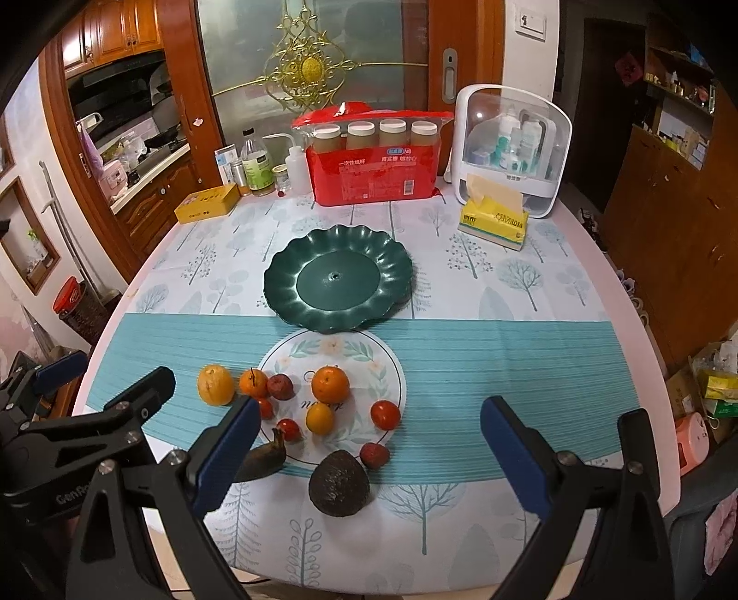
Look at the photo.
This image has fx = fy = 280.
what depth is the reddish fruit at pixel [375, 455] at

About 270 millimetres.

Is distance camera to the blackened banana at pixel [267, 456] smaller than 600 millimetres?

Yep.

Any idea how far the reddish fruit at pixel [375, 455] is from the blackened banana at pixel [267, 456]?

About 115 millimetres.

